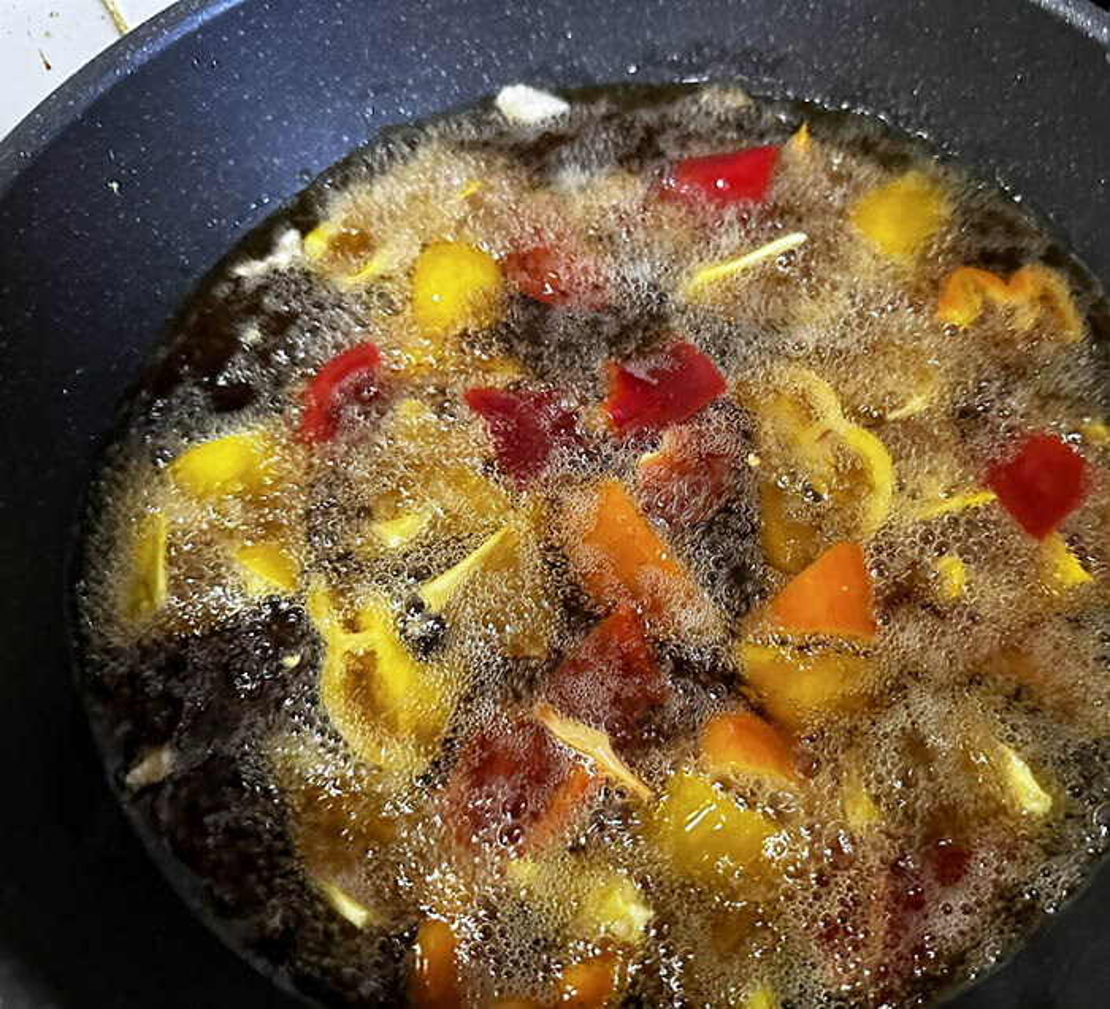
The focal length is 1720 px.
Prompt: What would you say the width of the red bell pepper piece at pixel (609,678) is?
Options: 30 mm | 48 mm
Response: 30 mm

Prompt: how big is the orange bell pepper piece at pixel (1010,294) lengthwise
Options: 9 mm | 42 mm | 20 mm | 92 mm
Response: 42 mm

